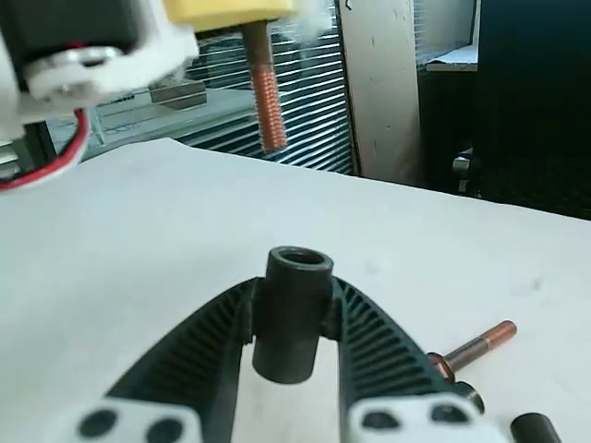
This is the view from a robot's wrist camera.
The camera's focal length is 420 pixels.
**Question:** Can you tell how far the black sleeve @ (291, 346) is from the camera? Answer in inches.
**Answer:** Roughly 4.7 inches from the viewpoint.

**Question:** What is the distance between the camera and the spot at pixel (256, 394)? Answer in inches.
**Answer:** Somewhere near 9.2 inches.

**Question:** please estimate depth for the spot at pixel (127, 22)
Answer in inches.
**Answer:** Its depth is about 3.3 inches.

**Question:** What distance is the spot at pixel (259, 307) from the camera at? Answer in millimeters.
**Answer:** Close to 121 millimeters.

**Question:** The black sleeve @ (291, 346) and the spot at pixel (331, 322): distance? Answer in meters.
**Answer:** About 0.014 meters.

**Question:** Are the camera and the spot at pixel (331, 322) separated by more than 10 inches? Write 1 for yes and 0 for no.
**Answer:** 0

